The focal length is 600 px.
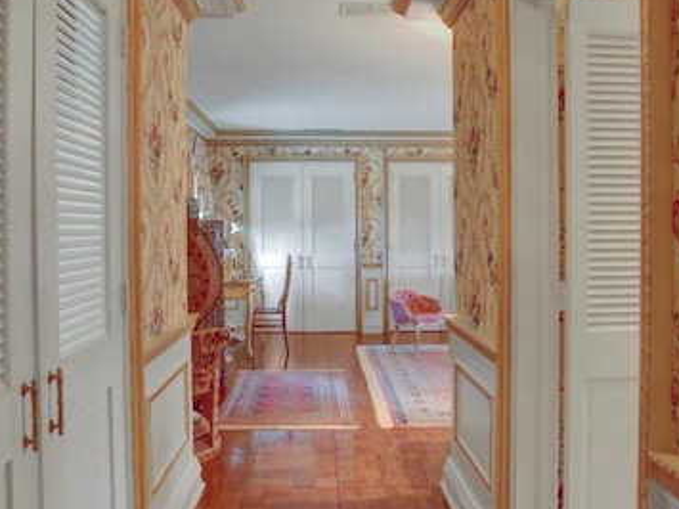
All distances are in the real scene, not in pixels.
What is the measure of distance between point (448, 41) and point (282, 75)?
1413 millimetres

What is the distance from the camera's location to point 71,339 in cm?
158

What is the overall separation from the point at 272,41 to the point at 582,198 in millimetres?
2389

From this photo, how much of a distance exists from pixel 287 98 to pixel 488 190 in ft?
11.6

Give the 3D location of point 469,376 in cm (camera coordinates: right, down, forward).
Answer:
(57, 53, 266)

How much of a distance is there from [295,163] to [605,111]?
5722 mm

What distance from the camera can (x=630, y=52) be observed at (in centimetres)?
203

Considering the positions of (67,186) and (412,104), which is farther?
(412,104)

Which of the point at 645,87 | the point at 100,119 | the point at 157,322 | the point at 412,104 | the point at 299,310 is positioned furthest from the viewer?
the point at 299,310

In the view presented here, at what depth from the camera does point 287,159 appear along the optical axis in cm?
752

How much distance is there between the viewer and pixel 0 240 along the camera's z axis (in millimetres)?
1226

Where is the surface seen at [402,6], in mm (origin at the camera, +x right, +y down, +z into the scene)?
(313, -1229, 2967)

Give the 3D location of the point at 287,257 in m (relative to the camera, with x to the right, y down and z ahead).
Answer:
(-0.64, 0.03, 7.53)

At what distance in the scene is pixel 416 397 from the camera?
15.6ft

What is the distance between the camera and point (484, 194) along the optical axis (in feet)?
7.83

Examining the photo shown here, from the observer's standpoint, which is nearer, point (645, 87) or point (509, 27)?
point (645, 87)

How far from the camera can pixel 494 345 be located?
7.44 feet

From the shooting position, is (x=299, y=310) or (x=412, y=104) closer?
(x=412, y=104)

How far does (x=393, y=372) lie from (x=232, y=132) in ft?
11.7

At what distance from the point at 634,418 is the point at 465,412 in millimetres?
826

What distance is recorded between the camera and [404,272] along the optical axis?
7.70 meters

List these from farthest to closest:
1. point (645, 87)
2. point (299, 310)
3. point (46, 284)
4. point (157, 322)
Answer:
1. point (299, 310)
2. point (157, 322)
3. point (46, 284)
4. point (645, 87)

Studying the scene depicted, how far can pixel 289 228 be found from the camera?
7.58m
